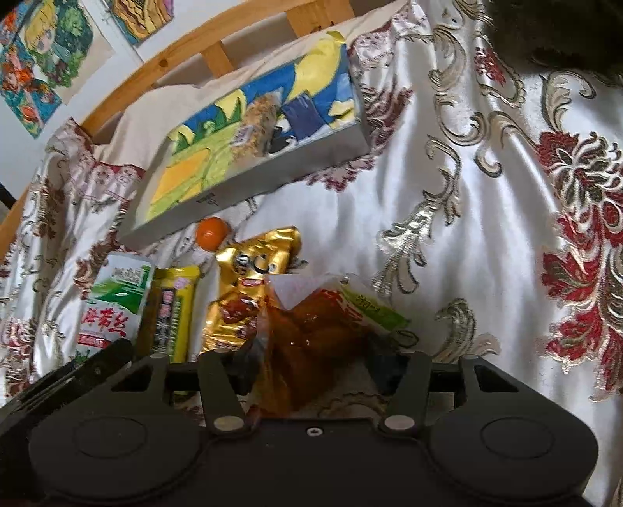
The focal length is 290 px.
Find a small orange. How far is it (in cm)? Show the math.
Position in the image: (213, 229)
Edge pixels: (200, 247), (220, 218)
Apparent size = √((220 − 200)² + (247 − 218)²) = 35 px
Actual size ≈ 3.4 cm
Depth = focal length × actual size / apparent size = 290 × 3.4 / 35 = 28.2 cm
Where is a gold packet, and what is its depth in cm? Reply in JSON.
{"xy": [245, 263], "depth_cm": 20.3}
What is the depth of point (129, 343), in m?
0.170
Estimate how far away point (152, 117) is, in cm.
47.3
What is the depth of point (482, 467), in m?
0.037
